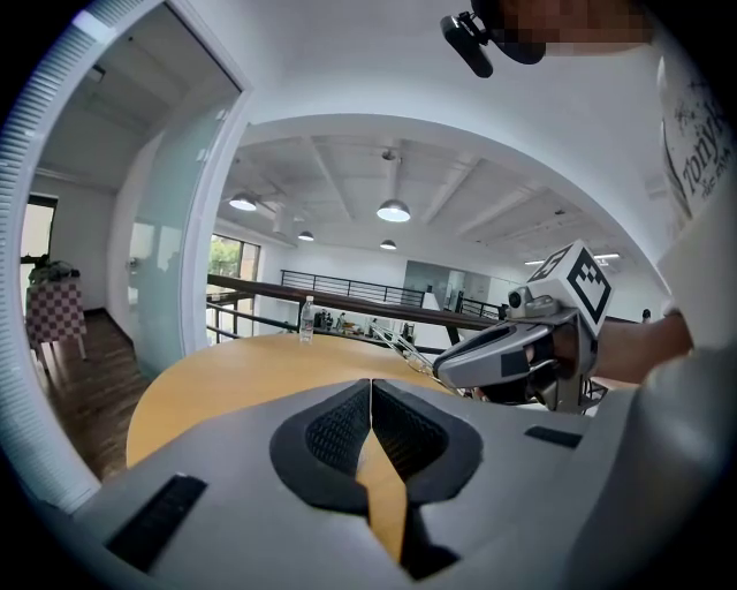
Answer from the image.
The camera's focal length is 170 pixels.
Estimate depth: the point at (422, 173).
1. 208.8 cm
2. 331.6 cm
2
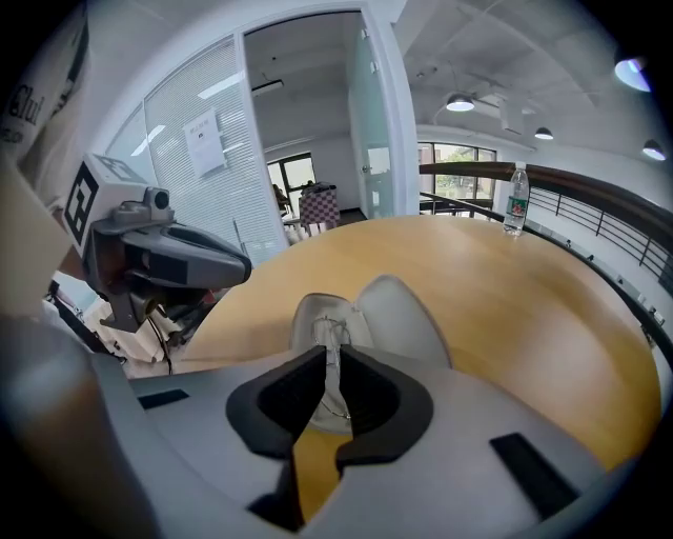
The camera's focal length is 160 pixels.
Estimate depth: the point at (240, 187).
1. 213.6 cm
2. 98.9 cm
2
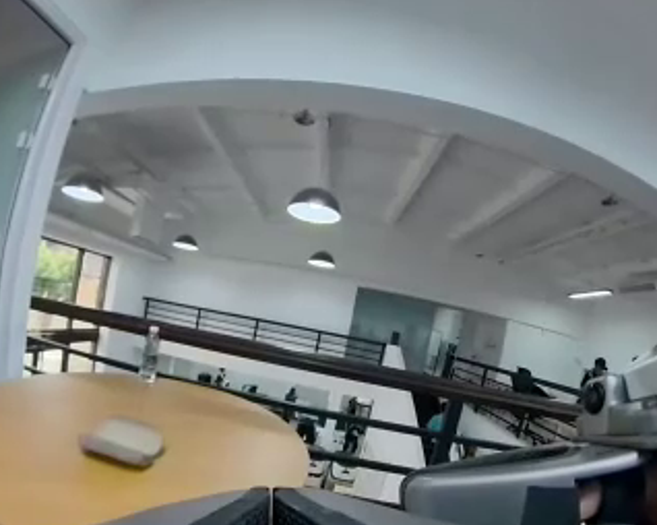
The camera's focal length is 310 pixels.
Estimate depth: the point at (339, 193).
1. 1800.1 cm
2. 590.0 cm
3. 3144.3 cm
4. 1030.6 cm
2
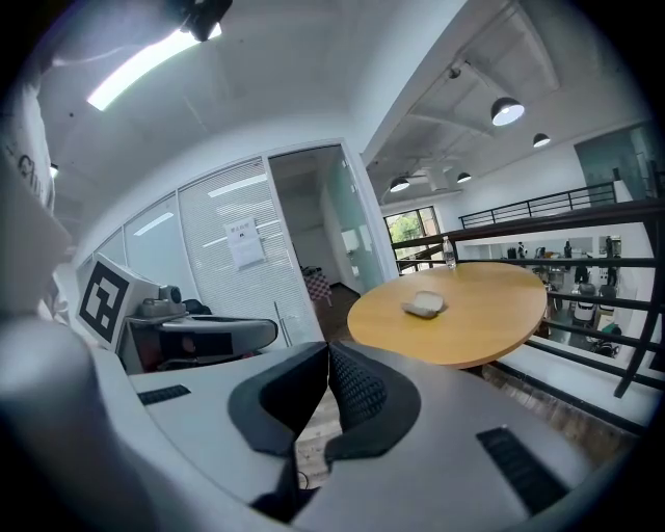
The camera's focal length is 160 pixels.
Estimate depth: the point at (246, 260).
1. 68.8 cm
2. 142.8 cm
2
